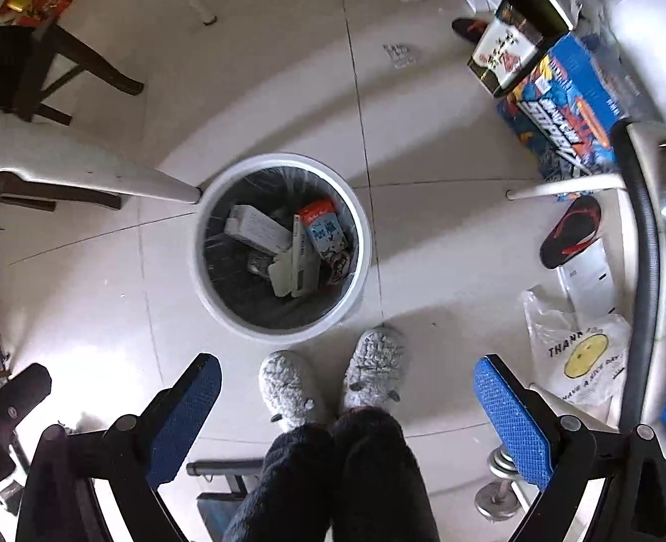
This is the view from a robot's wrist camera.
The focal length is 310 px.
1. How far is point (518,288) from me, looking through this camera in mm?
620 millimeters
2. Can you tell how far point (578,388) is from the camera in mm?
533 millimeters
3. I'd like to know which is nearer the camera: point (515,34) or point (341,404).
point (515,34)
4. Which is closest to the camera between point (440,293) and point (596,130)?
point (596,130)
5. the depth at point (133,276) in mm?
708 millimeters
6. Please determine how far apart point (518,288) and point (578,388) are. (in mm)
308 millimeters
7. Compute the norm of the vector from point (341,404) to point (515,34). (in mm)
843 millimeters
